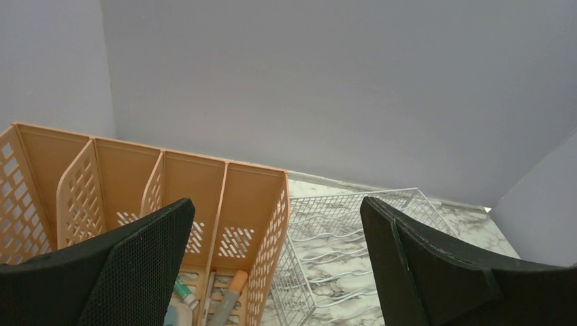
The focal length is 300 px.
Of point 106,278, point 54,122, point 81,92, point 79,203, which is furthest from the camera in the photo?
point 81,92

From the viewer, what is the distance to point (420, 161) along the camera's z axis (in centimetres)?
85.4

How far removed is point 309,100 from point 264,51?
15.6cm

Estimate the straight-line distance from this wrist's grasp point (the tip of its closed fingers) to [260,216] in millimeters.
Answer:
317

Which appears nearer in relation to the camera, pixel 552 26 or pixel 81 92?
pixel 81 92

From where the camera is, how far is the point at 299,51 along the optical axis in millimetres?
636

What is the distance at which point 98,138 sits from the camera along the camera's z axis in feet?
1.13

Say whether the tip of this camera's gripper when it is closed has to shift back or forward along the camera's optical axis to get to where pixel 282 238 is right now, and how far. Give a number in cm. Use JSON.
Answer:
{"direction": "forward", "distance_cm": 20.6}

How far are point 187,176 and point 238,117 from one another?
36.5 cm

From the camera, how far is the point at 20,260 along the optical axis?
35.9cm

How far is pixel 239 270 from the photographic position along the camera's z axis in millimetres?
545

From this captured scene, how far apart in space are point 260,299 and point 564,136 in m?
0.95

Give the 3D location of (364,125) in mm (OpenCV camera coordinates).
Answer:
(190, -106, 768)

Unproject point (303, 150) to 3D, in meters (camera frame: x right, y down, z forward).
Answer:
(0.032, -0.044, 0.809)

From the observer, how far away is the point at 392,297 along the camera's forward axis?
4.31 inches

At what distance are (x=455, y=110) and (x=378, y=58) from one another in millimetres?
264

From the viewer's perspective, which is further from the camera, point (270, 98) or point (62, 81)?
point (270, 98)

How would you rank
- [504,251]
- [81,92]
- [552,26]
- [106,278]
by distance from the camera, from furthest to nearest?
[504,251], [552,26], [81,92], [106,278]

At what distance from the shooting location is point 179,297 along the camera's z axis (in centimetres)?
47.4

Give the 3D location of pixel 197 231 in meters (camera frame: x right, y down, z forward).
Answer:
(-0.150, 0.105, 0.470)

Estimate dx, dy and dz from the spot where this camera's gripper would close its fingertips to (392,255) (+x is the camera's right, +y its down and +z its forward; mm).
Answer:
(45, 14, -41)

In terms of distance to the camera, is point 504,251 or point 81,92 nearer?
point 81,92

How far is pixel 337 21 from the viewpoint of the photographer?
0.60 meters

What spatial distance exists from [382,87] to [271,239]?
47.5 cm

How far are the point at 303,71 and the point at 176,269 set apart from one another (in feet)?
1.98

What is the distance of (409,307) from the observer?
3.73 inches

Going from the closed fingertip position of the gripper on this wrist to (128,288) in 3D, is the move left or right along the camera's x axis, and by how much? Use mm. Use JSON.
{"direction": "left", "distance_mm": 42}
